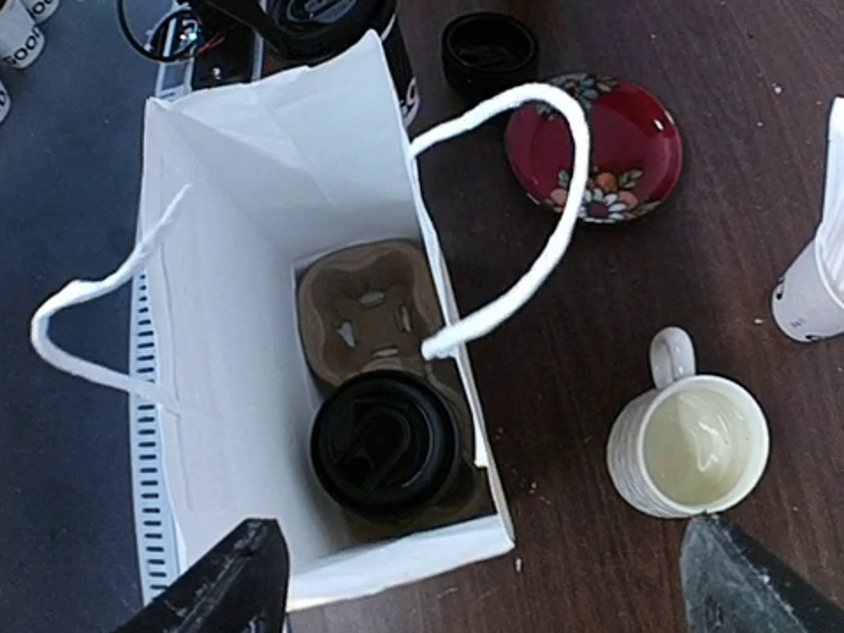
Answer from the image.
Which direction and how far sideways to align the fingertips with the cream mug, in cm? right: 15.9 cm
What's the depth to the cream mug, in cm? 41.8 cm
